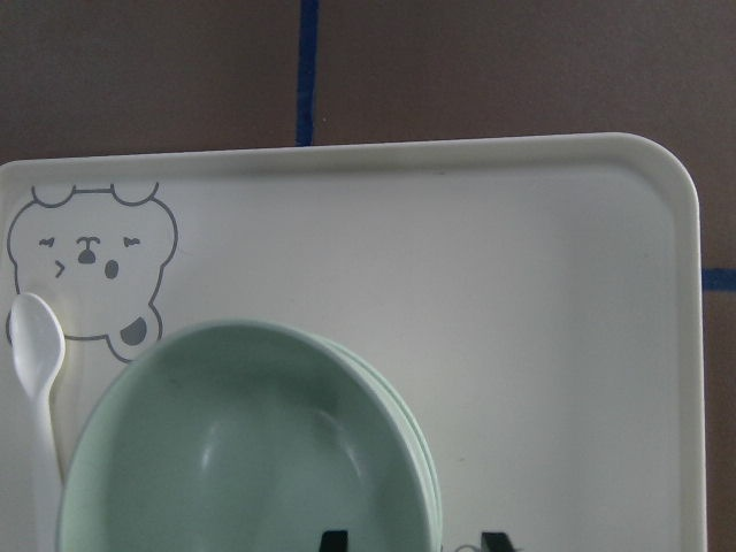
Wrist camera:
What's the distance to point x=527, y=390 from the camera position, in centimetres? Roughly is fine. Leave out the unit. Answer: 24
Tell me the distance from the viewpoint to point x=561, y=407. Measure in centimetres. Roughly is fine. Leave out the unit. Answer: 23
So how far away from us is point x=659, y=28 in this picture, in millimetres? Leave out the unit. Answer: 244
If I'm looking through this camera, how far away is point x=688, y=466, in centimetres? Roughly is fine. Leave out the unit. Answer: 22
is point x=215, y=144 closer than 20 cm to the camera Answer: nope
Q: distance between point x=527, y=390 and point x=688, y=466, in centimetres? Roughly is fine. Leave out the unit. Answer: 7
